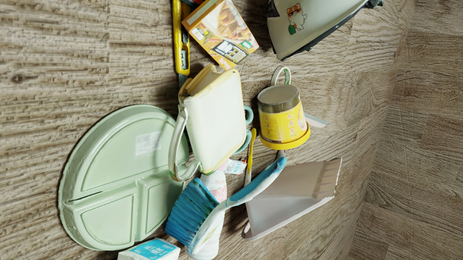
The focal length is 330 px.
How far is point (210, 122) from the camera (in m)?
0.51
